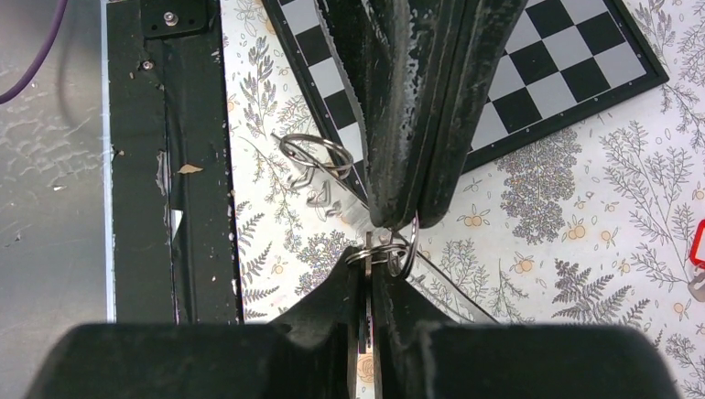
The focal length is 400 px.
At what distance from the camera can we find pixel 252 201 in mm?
394

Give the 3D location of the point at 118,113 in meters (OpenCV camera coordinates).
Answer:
(-0.242, -0.089, 0.419)

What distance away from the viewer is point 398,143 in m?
0.083

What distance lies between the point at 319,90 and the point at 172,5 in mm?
195

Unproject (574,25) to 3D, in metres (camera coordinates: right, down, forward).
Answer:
(0.213, -0.167, 0.370)

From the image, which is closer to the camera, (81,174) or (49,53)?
(81,174)

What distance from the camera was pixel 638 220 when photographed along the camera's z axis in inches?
14.04

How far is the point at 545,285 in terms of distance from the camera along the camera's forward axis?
1.167ft

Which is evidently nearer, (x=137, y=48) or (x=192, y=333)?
(x=192, y=333)

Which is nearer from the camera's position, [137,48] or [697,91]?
[697,91]

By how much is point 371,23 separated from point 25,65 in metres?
0.501

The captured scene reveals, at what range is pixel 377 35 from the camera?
3.90 inches

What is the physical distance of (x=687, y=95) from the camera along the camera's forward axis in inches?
14.56

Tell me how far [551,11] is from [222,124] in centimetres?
34.2

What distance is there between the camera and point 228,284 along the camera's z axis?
15.05 inches

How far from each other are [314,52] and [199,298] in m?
0.263

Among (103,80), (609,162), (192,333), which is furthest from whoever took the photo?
(103,80)

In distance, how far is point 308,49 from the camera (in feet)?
1.282

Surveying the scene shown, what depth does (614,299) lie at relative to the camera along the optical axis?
1.141 feet

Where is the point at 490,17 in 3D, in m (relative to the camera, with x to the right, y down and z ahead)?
(0.027, -0.035, 0.076)

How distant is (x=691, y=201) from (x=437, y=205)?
1.314 ft

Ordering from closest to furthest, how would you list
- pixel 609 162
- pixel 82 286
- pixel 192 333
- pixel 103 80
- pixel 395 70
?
1. pixel 192 333
2. pixel 395 70
3. pixel 609 162
4. pixel 82 286
5. pixel 103 80

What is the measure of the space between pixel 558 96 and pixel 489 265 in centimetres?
17.1
